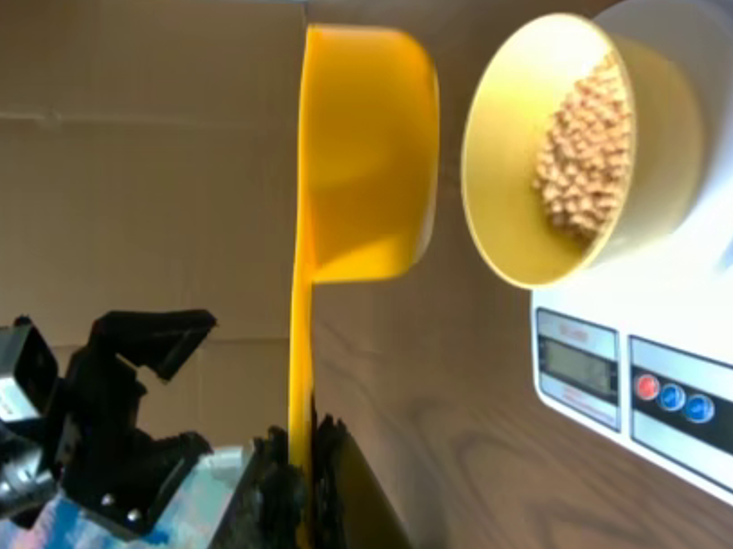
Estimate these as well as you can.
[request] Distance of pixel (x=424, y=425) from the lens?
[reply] Maybe 58 cm.
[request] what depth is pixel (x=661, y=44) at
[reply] Approximately 25 cm.
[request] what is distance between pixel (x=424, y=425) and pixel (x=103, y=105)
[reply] About 72 cm.
